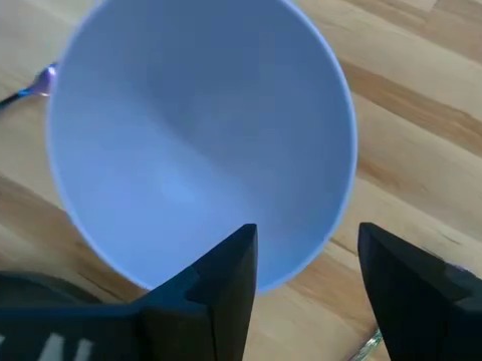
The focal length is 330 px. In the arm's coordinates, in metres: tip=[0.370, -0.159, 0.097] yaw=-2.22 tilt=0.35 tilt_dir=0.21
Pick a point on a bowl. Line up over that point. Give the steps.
Bowl: pixel (202, 141)
Spot straight below the gripper: (325, 214)
Offset right in the picture ≈ -0.088 m
Offset up in the picture ≈ 0.030 m
Picture right, in the arm's axes = (cos(yaw), sin(yaw)) = (cos(-2.22), sin(-2.22)) = (-0.605, -0.797)
Picture up, in the arm's axes = (-sin(yaw), cos(yaw)) = (0.797, -0.605)
Move = offset right × picture right + offset up × picture up = -0.088 × (-0.605, -0.797) + 0.030 × (0.797, -0.605) = (0.077, 0.052) m
Target = tip + move = (0.370, -0.159) + (0.077, 0.052) = (0.447, -0.107) m
Length of the move = √(0.077² + 0.052²) = 0.093 m
Already lined up (within 0.02 m)? 0.093 ≥ 0.02, so no
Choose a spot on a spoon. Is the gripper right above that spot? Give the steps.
Spoon: pixel (39, 86)
Spot straight below the gripper: (325, 214)
Offset right in the picture ≈ -0.217 m
Offset up in the picture ≈ 0.070 m
Picture right, in the arm's axes = (cos(yaw), sin(yaw)) = (cos(-2.22), sin(-2.22)) = (-0.605, -0.797)
Picture up, in the arm's axes = (-sin(yaw), cos(yaw)) = (0.797, -0.605)
Move = offset right × picture right + offset up × picture up = -0.217 × (-0.605, -0.797) + 0.070 × (0.797, -0.605) = (0.187, 0.131) m
Target = tip + move = (0.370, -0.159) + (0.187, 0.131) = (0.557, -0.028) m
Length of the move = √(0.187² + 0.131²) = 0.228 m
Lined up (within 0.02 m)? 0.228 ≥ 0.02, so no
